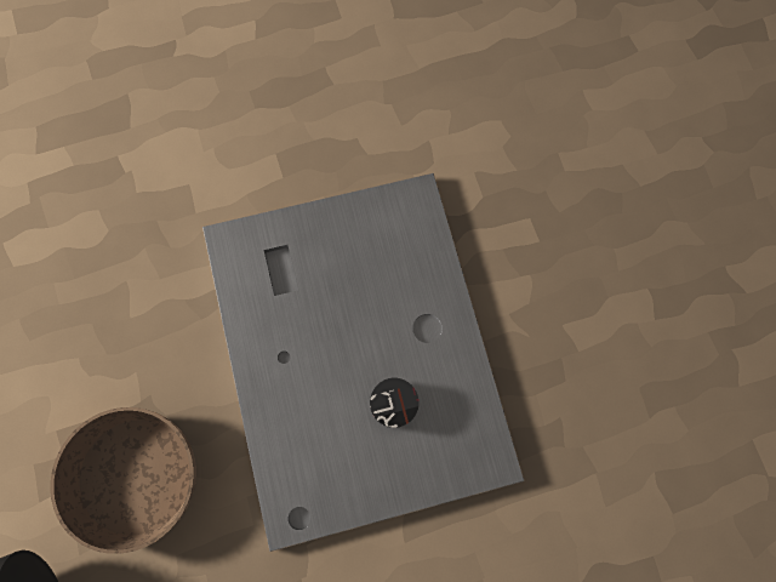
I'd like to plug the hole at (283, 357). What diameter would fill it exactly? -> 8 mm
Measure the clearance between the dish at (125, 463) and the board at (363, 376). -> 30 mm
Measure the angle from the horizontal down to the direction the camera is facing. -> 77 degrees
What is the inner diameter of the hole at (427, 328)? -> 18 mm
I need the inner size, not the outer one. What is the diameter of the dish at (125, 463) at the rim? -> 74 mm
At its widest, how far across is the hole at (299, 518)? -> 13 mm
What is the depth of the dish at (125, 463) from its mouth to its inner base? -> 21 mm
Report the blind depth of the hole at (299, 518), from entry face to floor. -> 5 mm
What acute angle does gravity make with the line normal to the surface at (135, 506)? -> 0 degrees
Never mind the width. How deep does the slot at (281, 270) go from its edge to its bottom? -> 6 mm
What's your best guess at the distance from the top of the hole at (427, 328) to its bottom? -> 3 mm
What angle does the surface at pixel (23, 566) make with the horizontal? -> 90 degrees
